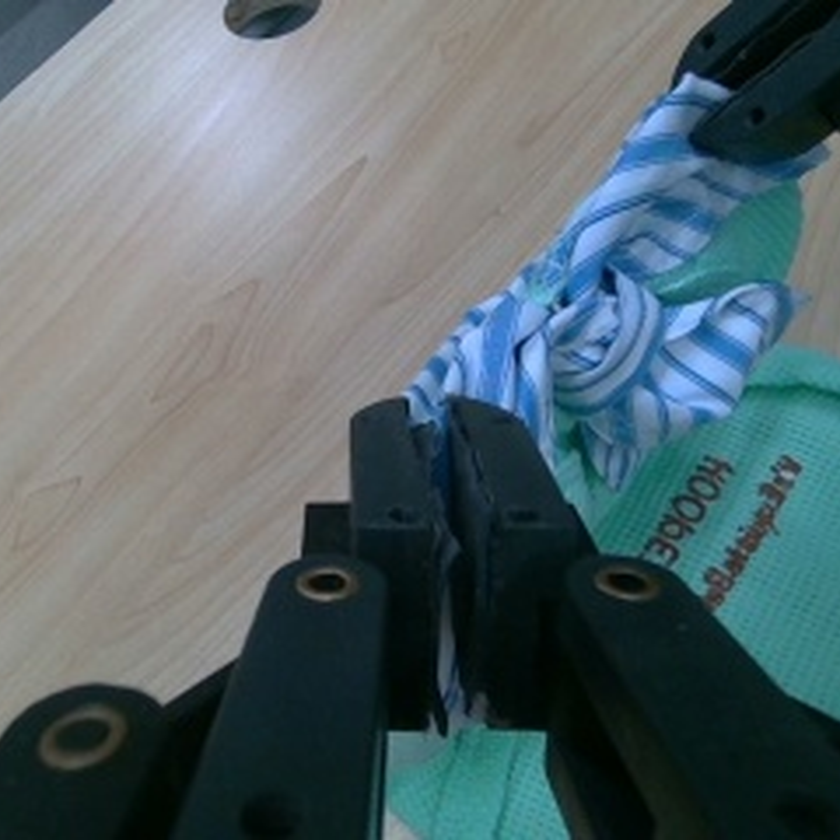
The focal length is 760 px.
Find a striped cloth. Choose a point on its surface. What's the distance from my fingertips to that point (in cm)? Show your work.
Where the fingertips would meet: pixel (415, 470), depth ≈ 11.4 cm
Striped cloth: pixel (614, 369), depth ≈ 13.6 cm
Ahead = object depth − fingertip depth = 13.6 − 11.4 = 2.2 cm
Right of the fingertips ≈ 3.8 cm
Down from the fingertips ≈ -1.7 cm
Straight-line distance = √(ahead² + right² + down²) = √(2.2² + 3.8² + (-1.7)²) = 4.7 cm
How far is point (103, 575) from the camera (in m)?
0.249
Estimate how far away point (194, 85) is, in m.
0.351
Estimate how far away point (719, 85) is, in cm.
14.0
